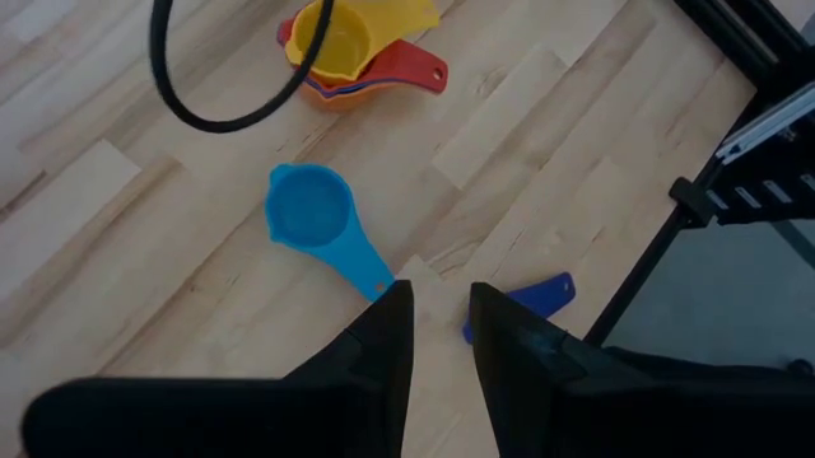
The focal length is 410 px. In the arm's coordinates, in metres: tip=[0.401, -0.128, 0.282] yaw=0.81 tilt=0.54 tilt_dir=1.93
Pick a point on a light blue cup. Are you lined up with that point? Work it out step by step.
Light blue cup: pixel (312, 218)
Going straight down, the gripper lands at: (345, 291)
Gap right in the image ≈ -0.032 m
Gap up in the image ≈ 0.064 m
Image right, in the arm's axes = (cos(yaw), sin(yaw)) = (cos(0.81), sin(0.81)) = (0.689, 0.724)
Image up, in the arm's axes = (-sin(yaw), cos(yaw)) = (-0.724, 0.689)
Move = gap right × image right + gap up × image up = -0.032 × (0.689, 0.724) + 0.064 × (-0.724, 0.689) = (-0.068, 0.021) m
Goal = tip + move = (0.401, -0.128) + (-0.068, 0.021) = (0.333, -0.107) m
Distance to move = √((-0.068)² + 0.021²) = 0.071 m
Lined up (within 0.02 m)? 0.071 ≥ 0.02, so no
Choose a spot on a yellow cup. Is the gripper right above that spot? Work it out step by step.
Yellow cup: pixel (372, 23)
Going straight down, the gripper lands at: (345, 291)
Gap right in the image ≈ 0.011 m
Gap up in the image ≈ 0.220 m
Image right, in the arm's axes = (cos(yaw), sin(yaw)) = (cos(0.81), sin(0.81)) = (0.689, 0.724)
Image up, in the arm's axes = (-sin(yaw), cos(yaw)) = (-0.724, 0.689)
Move = gap right × image right + gap up × image up = 0.011 × (0.689, 0.724) + 0.220 × (-0.724, 0.689) = (-0.152, 0.160) m
Goal = tip + move = (0.401, -0.128) + (-0.152, 0.160) = (0.249, 0.032) m
Distance to move = √((-0.152)² + 0.160²) = 0.221 m
Lined up (within 0.02 m)? 0.221 ≥ 0.02, so no
